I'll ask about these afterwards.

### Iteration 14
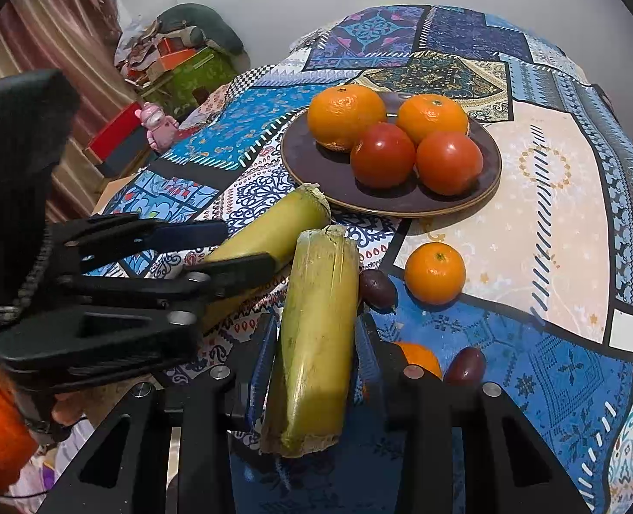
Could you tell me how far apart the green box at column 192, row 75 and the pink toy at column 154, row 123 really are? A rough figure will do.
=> roughly 25 in
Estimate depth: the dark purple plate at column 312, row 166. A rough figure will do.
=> roughly 8 in
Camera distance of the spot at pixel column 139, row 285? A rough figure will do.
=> roughly 3 in

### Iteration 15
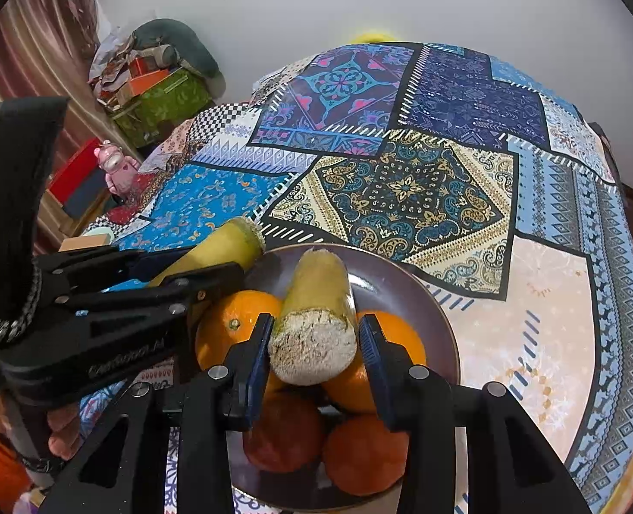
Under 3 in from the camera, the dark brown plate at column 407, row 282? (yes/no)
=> no
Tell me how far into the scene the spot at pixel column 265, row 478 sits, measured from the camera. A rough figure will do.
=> roughly 5 in
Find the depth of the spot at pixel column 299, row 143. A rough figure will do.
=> roughly 13 in
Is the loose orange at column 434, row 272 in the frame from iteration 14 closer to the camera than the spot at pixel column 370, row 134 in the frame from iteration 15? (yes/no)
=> yes

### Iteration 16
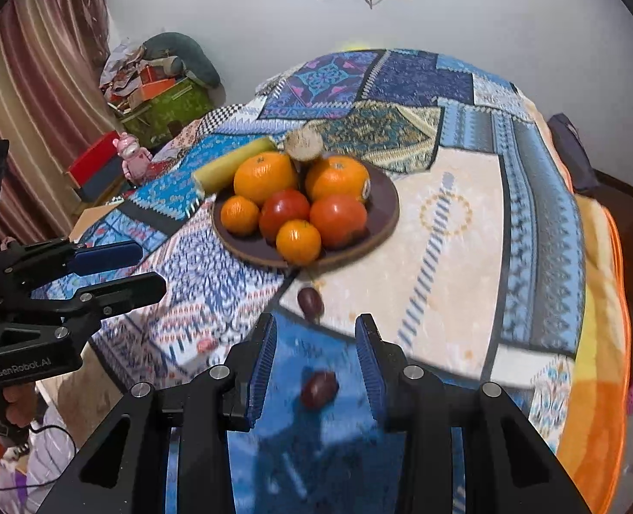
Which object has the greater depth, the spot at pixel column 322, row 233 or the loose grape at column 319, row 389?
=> the spot at pixel column 322, row 233
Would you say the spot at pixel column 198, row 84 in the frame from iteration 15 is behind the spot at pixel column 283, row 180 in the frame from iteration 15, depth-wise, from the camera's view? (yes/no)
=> yes
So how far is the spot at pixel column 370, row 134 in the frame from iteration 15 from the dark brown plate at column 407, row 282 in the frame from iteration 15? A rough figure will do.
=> roughly 8 in
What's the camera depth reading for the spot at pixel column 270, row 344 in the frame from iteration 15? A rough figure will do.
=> roughly 4 in
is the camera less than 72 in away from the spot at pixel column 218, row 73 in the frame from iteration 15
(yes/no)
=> yes
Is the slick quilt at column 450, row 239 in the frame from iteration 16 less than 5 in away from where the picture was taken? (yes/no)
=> no
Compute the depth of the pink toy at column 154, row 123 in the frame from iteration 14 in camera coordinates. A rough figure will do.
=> roughly 29 in
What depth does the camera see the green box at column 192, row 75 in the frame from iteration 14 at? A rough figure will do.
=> roughly 43 in
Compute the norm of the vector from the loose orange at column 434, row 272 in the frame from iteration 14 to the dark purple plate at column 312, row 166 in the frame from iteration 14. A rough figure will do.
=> roughly 5 in
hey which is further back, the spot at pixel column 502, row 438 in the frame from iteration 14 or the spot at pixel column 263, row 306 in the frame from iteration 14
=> the spot at pixel column 263, row 306 in the frame from iteration 14
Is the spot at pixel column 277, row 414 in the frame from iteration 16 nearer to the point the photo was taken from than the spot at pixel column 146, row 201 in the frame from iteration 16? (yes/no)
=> yes
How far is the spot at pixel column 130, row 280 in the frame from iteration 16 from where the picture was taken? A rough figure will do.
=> roughly 5 in
